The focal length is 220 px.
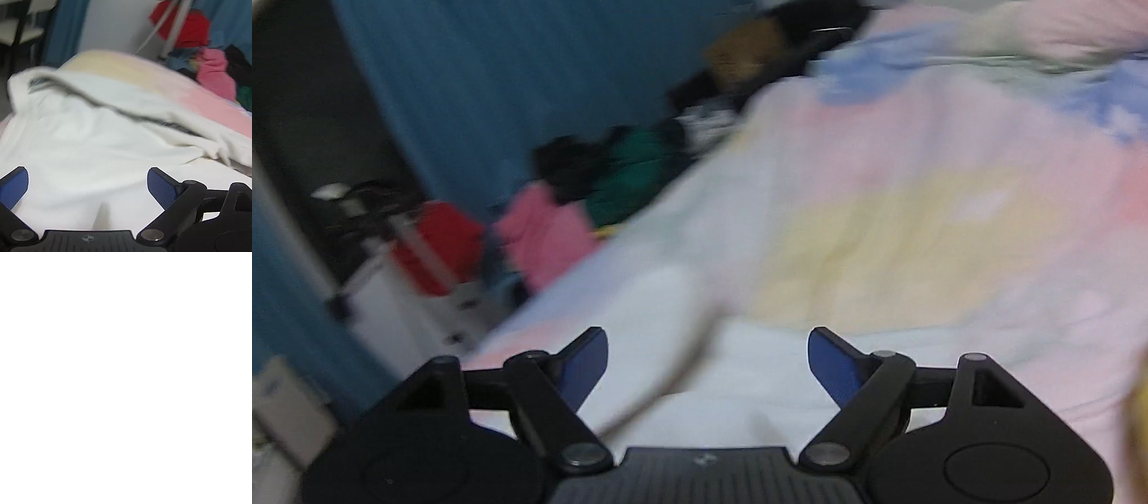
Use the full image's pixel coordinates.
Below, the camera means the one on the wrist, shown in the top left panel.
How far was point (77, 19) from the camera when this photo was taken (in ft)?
5.53

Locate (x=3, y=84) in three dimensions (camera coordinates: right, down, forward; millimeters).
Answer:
(-922, -313, 1476)

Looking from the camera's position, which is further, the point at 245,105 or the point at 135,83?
the point at 245,105

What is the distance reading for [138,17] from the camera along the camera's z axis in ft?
5.54

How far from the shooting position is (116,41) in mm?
1838

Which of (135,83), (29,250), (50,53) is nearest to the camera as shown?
(29,250)

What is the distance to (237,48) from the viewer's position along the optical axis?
1607 mm

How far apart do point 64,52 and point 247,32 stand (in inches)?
64.08

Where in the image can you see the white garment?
(86,136)

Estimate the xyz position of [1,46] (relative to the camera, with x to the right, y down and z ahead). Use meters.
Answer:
(-0.764, -0.500, 1.157)

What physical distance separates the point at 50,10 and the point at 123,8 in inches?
25.08

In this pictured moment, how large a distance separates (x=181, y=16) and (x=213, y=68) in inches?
19.21

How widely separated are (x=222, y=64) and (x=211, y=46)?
0.18m

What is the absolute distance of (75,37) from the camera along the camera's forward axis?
1774 millimetres

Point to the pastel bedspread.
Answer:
[235, 115]

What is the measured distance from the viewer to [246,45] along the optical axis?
160.1 cm

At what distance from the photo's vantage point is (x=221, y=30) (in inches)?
61.76

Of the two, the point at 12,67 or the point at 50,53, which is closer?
the point at 12,67

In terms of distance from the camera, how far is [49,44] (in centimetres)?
180.3
